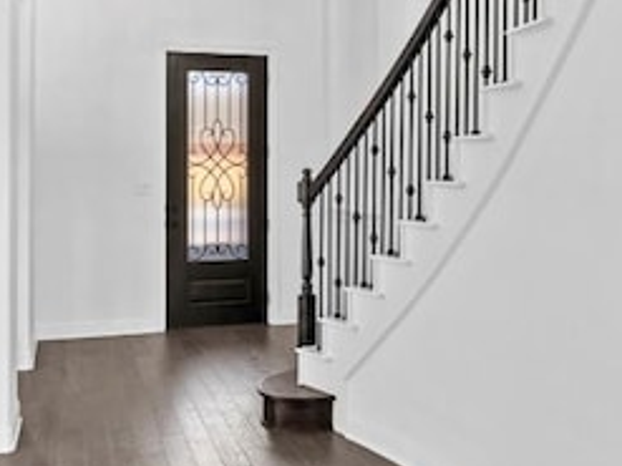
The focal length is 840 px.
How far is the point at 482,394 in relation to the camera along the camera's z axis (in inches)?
122

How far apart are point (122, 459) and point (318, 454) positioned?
89cm

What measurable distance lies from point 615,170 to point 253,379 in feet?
11.9

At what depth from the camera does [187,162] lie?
23.5ft

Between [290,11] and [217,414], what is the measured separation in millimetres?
4003

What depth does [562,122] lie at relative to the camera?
2.49 metres

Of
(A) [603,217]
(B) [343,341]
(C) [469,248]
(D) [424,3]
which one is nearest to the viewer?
(A) [603,217]

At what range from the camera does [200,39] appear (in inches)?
280

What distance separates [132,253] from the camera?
701cm

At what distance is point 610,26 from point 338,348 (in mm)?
2436

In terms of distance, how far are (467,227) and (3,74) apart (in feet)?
7.61

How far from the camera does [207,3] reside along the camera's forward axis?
711 centimetres

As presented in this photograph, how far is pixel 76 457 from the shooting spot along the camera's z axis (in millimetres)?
3925

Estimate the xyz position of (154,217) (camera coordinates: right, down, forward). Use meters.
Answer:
(-1.30, -0.14, 7.07)

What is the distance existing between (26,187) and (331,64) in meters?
2.91

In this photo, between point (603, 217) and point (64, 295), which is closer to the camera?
point (603, 217)

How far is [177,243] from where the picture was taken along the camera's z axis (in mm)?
7171

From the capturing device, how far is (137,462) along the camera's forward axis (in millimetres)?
3852

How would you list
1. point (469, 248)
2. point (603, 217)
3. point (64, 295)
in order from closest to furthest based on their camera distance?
point (603, 217), point (469, 248), point (64, 295)

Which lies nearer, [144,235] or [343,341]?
[343,341]

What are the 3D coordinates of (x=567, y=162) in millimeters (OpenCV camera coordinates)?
(770, -213, 2464)

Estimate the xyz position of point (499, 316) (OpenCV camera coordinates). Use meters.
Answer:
(0.67, 0.29, 2.96)

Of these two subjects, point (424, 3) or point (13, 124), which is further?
point (424, 3)
